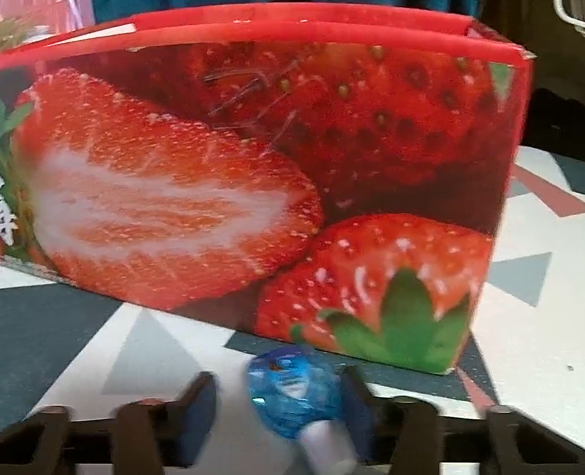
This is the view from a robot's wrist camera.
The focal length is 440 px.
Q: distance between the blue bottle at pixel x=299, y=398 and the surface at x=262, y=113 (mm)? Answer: Roughly 93 millimetres in a straight line.
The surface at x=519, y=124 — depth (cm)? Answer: The depth is 11.4 centimetres.
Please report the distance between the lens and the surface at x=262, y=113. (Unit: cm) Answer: It's roughly 13.7 centimetres from the lens.
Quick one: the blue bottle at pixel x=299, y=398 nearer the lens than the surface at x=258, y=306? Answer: Yes.
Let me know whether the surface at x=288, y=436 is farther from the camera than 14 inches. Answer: No.
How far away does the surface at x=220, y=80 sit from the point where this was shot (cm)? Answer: 13.5 centimetres.
